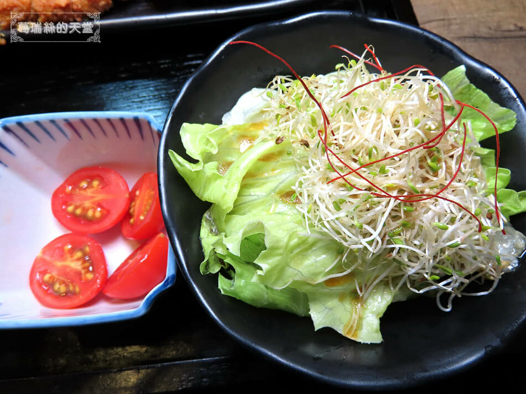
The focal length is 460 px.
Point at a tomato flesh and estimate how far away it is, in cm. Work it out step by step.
Pixel: (68, 272)
Opposite edges: (36, 298), (100, 245)
Size in pixels = √((100 - 36)² + (298 - 245)²) = 83 px
True size ≈ 3.2 cm
Depth = focal length · true size / size in pixels = 460 · 3.2 / 83 = 17.7 cm
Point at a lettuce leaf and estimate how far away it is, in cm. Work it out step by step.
Pixel: (267, 231)
Opposite edges: (185, 124), (360, 341)
Size in pixels = √((360 - 185)² + (341 - 124)²) = 279 px
True size ≈ 9.2 cm
Depth = focal length · true size / size in pixels = 460 · 9.2 / 279 = 15.2 cm
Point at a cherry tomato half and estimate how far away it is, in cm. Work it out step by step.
Pixel: (91, 200)
Opposite edges: (53, 214), (127, 187)
Size in pixels = √((127 - 53)² + (214 - 187)²) = 79 px
True size ≈ 3.2 cm
Depth = focal length · true size / size in pixels = 460 · 3.2 / 79 = 18.6 cm
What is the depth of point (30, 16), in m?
0.218
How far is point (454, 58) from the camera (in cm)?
17.2
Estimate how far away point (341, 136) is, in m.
0.150
